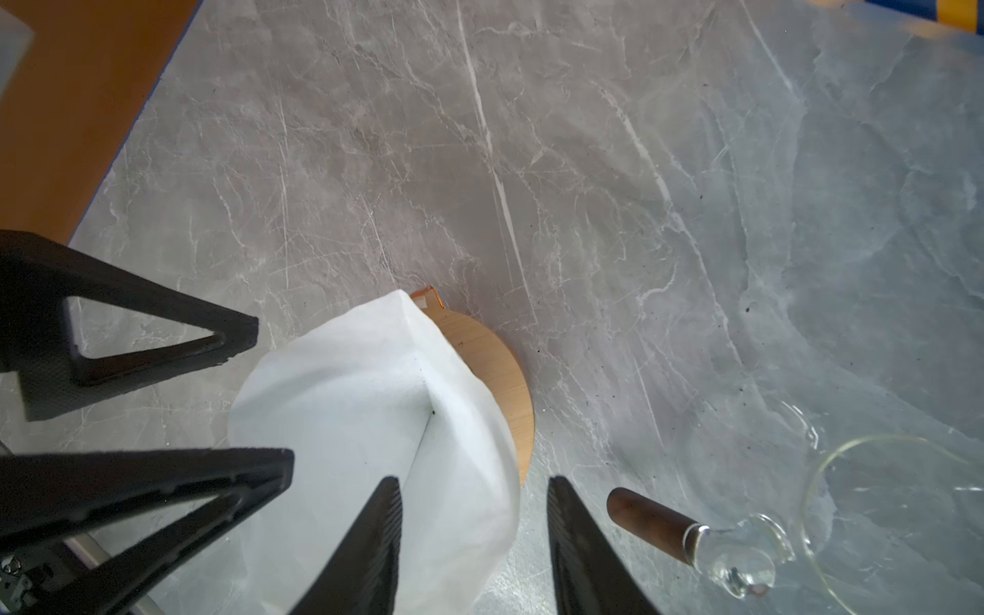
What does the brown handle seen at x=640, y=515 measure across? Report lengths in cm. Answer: About 2.1 cm
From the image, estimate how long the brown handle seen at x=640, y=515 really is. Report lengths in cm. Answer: About 6.0 cm
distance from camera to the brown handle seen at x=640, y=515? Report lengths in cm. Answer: About 20.3 cm
